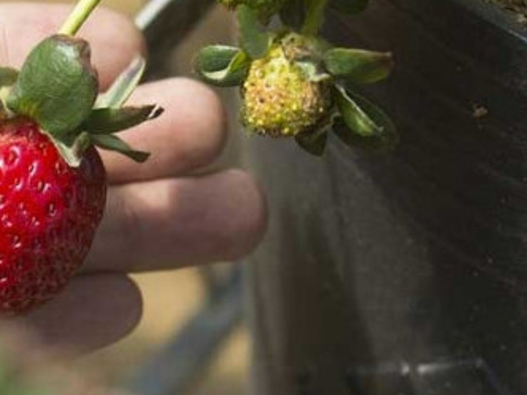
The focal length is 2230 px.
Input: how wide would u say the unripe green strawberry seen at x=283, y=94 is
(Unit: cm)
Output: 1.5 centimetres
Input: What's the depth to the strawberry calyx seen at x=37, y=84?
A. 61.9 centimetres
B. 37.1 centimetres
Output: B
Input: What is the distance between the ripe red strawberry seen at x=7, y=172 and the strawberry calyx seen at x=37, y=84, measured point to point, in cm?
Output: 1.6 centimetres
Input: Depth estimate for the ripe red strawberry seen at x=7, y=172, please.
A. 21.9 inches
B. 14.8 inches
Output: B
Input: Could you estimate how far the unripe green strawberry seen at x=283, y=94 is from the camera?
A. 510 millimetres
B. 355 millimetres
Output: B
